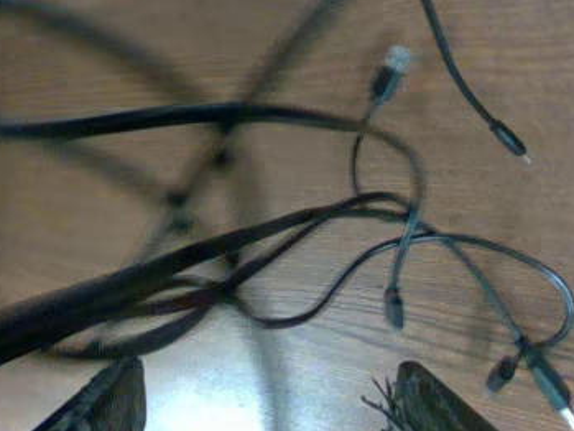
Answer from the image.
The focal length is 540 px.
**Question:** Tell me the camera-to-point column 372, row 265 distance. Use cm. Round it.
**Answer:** Around 35 centimeters.

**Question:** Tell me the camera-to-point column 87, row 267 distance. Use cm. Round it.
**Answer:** Around 52 centimeters.

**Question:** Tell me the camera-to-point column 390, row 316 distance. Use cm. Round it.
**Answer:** Around 34 centimeters.

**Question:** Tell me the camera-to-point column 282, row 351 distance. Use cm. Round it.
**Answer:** Around 39 centimeters.

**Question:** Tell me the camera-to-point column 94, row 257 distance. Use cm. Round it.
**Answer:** Around 51 centimeters.

